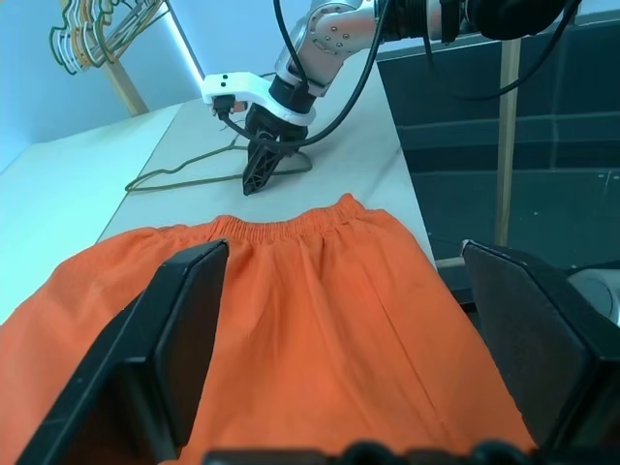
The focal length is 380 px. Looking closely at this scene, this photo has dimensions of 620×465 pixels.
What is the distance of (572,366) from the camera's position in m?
0.064

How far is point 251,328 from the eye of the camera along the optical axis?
0.275 m

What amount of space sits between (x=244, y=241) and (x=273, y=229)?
1.18 inches

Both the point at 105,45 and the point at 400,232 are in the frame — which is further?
the point at 105,45

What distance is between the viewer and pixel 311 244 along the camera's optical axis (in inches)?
13.15

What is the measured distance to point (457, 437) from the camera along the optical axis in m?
0.205

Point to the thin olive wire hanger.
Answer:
(183, 184)

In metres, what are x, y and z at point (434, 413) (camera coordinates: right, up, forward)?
(0.070, -0.102, 0.217)

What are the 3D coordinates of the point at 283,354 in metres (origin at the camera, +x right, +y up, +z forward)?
(-0.018, -0.082, 0.259)

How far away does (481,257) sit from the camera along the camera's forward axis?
9.7 centimetres

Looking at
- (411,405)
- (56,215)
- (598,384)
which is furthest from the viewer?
(56,215)

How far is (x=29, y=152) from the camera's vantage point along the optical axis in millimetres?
804

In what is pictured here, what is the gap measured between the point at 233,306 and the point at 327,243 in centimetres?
9.7

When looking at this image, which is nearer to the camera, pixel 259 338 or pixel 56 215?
pixel 259 338

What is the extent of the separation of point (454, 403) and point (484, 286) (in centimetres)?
15.4

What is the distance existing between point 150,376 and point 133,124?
30.98 inches

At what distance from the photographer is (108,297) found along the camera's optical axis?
0.332 metres

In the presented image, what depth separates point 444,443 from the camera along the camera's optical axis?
20.4cm
